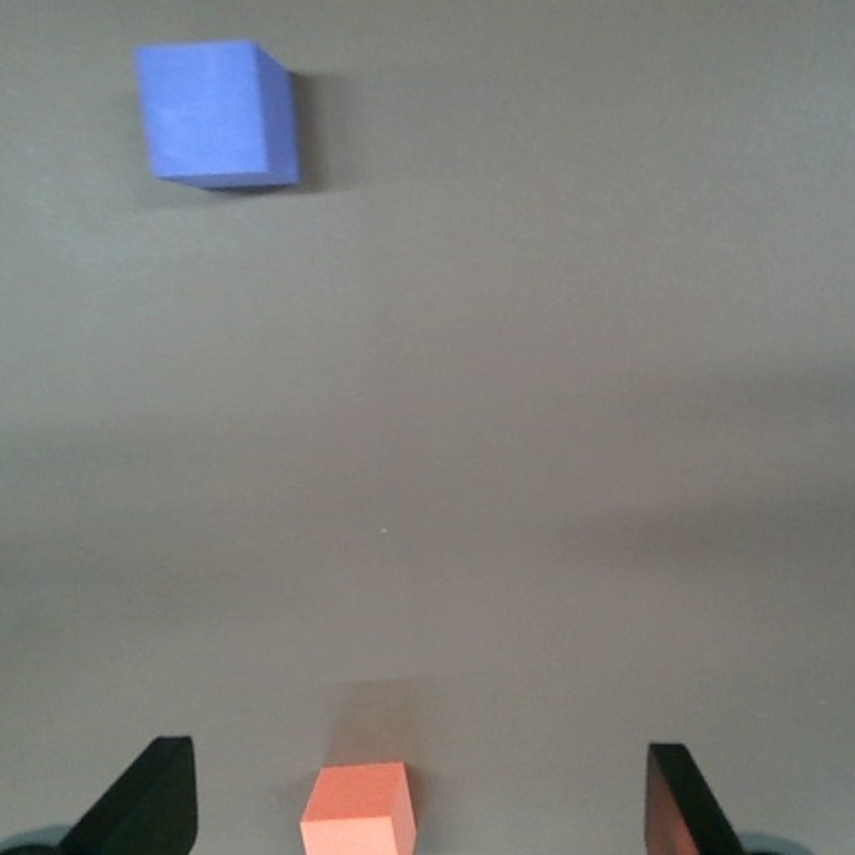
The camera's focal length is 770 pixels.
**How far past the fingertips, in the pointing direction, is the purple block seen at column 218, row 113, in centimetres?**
24.0 cm

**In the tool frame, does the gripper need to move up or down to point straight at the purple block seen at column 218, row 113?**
Up

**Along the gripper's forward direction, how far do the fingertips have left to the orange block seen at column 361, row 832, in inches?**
12.2 in

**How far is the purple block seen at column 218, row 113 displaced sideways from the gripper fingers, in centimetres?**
11.5 cm to the left

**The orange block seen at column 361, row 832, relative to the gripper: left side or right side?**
Left

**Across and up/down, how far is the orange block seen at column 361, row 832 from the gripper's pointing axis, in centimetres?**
6.2 cm to the left and 20.7 cm down

